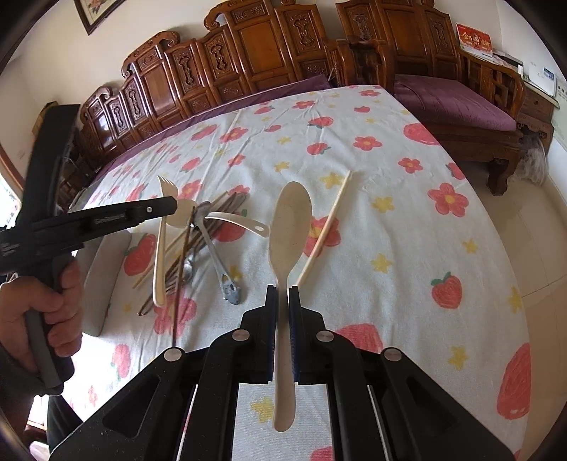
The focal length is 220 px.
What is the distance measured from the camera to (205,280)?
231 mm

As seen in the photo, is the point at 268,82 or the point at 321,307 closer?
the point at 321,307

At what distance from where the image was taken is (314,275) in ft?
0.658

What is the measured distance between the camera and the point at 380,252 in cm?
19.3

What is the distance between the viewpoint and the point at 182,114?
1.116m

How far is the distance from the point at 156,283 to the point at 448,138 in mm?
868

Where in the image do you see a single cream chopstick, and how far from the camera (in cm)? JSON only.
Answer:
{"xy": [326, 227], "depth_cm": 22.3}

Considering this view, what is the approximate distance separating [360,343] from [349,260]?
78 millimetres

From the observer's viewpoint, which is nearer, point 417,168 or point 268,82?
point 417,168

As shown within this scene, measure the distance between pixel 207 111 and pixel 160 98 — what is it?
0.409 meters

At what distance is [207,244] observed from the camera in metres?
0.246

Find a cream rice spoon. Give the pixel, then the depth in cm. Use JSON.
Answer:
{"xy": [291, 220], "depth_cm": 14.2}

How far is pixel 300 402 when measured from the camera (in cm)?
13.7

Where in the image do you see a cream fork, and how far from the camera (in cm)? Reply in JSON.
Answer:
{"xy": [160, 248], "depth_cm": 20.0}

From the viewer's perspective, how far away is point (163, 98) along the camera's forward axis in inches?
40.65

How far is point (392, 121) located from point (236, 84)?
3.376 ft

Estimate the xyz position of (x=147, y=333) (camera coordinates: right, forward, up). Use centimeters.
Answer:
(-16.1, 20.8, -11.3)

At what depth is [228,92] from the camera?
101.3cm

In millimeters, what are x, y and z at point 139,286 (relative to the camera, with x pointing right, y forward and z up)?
(-201, 255, -66)

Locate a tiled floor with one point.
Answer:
(542, 248)
